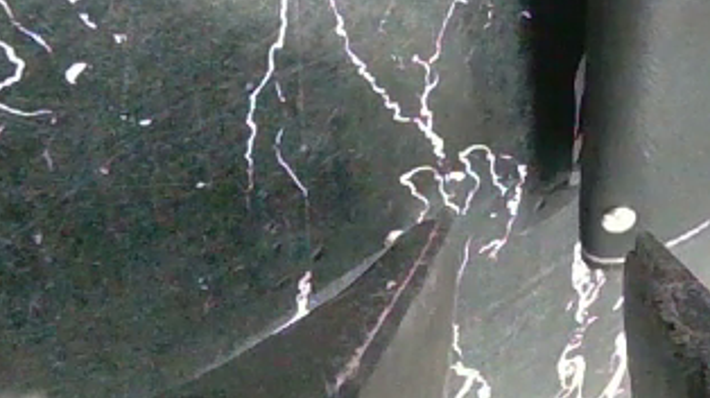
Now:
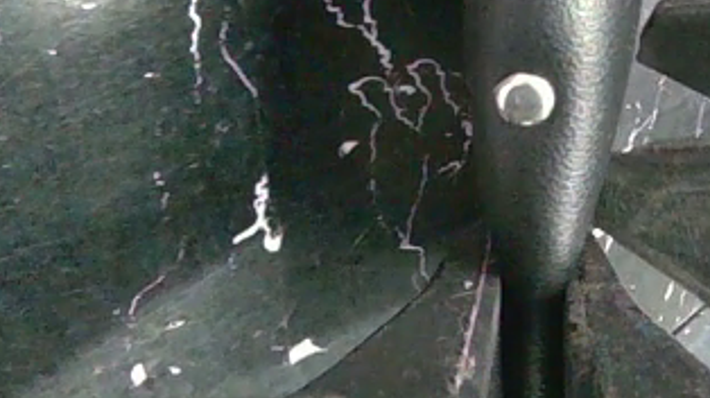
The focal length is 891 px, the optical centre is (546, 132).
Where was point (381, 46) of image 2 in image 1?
[434, 137]
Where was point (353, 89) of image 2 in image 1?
[404, 180]
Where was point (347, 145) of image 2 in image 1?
[393, 235]
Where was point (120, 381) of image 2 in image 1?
out of view
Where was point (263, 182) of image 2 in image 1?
[307, 276]
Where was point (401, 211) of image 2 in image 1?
hidden
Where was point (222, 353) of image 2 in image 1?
out of view
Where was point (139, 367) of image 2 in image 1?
out of view
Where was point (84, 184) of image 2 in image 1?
[128, 295]
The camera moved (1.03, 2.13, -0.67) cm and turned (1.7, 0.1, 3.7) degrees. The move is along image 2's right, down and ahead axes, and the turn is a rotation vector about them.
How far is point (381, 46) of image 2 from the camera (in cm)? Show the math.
Same point in image 1: (434, 137)
Lens distortion: small
Corrected for the turn = (434, 137) rotated by (-1.7, -0.1, -3.7) degrees = (434, 171)
Disparity in y = 171 - 46 = 125 px
Pixels from centre = 171 - 132 = 39 px
Depth = (focal length * move down - pixels from centre * move ahead) / disparity = (891 * 2.13 - 39 * (-0.67)) / 125 = (1897.83 - (-26.13)) / 125 = 1923.96 / 125 = 15.4 cm
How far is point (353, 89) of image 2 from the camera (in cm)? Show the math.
Same point in image 1: (404, 180)
Lens distortion: small
Corrected for the turn = (404, 180) rotated by (-1.7, -0.1, -3.7) degrees = (406, 216)
Disparity in y = 216 - 89 = 127 px
Pixels from centre = 216 - 132 = 84 px
Depth = (focal length * move down - pixels from centre * move ahead) / disparity = (891 * 2.13 - 84 * (-0.67)) / 127 = (1897.83 - (-56.28)) / 127 = 1954.11 / 127 = 15.4 cm
